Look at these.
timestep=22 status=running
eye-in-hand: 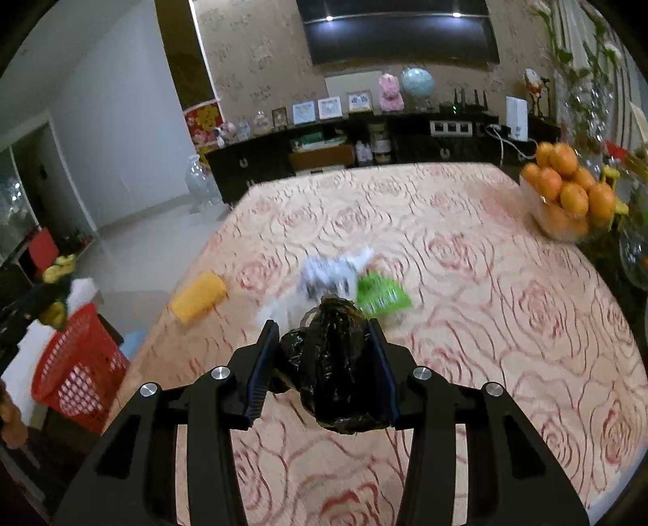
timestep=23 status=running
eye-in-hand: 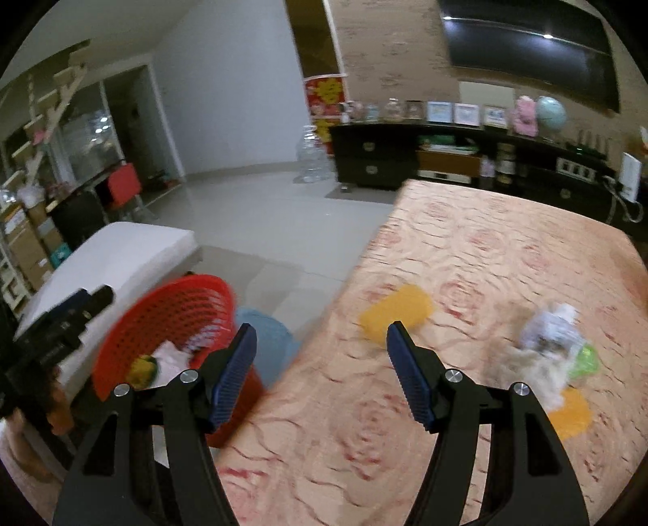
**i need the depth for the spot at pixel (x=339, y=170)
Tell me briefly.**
146.3 cm, roughly.

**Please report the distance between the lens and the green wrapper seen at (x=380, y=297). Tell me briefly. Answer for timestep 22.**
It's about 23.3 cm away.

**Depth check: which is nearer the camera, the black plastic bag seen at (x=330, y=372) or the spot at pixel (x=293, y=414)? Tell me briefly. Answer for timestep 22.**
The black plastic bag seen at (x=330, y=372) is closer.

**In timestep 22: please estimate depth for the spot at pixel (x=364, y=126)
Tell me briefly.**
Estimated at 127.8 cm.

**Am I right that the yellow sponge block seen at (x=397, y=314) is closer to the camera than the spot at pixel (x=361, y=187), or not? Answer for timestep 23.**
Yep.

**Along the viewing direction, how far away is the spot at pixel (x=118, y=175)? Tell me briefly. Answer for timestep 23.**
Maybe 157.6 cm.

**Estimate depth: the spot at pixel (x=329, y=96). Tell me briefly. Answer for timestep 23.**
About 154.5 cm from the camera.

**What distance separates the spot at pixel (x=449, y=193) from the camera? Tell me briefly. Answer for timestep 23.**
49.1 cm or so.

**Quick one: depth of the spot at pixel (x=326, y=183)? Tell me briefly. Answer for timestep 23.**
Around 175.9 cm.

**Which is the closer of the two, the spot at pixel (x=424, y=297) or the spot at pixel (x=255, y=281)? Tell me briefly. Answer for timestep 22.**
That would be the spot at pixel (x=424, y=297).

